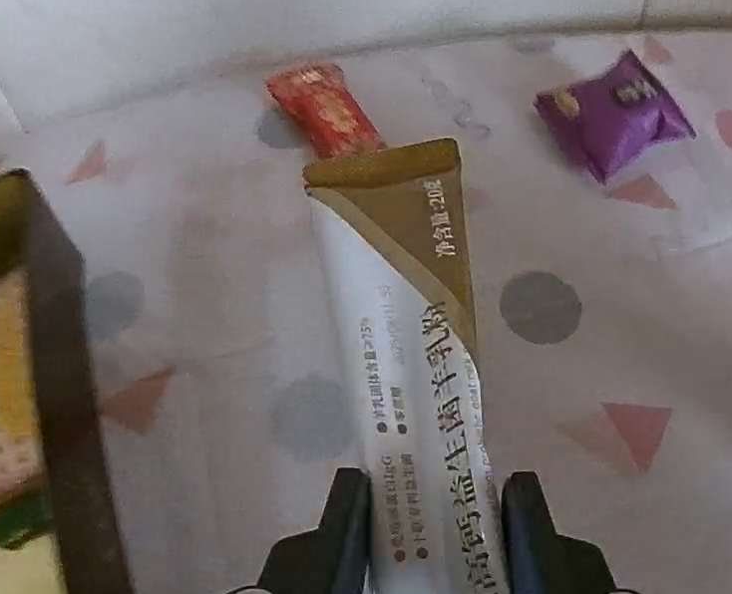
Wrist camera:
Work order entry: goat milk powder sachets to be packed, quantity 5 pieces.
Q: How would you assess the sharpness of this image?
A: The image is somewhat soft and grainy, although the larger printed characters remain legible.
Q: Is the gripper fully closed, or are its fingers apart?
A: Apart, with a sachet between them.
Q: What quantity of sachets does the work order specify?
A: 5 pieces.
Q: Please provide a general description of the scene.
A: A gripper with dark fingers is positioned around a long white and gold sachet printed with Chinese text. A small red wrapped item and a small purple wrapped item lie beyond it on a pale surface patterned with grey circles and pink triangles. Part of a dark-edged object with a colourful interior or face is visible at the left.
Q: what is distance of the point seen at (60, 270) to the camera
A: About 212 millimetres.
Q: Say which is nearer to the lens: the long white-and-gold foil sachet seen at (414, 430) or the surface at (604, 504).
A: That's the long white-and-gold foil sachet seen at (414, 430).
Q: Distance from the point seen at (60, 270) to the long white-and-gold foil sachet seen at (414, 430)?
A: Somewhere around 160 millimetres.
